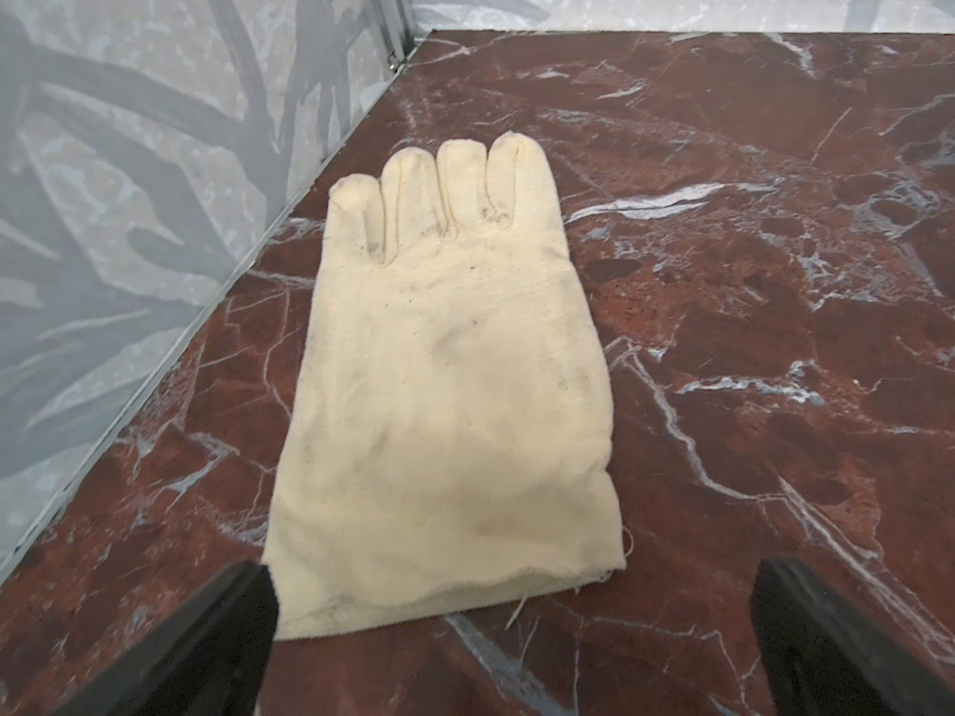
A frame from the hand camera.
Distance from the end of the fingers to the cream glove, please. Don't use digits. Answer: Fourteen centimetres.
